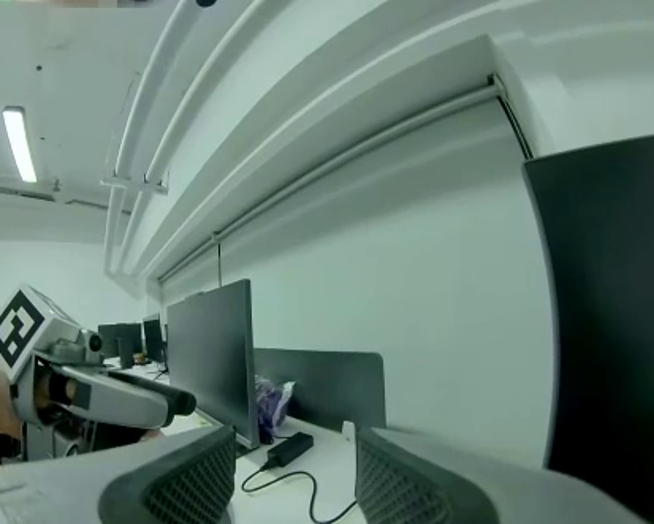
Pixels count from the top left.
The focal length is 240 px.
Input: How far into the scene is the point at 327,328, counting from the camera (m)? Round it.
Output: 1.00 m
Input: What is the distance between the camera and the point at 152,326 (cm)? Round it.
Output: 163 cm
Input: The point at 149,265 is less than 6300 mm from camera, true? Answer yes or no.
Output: yes
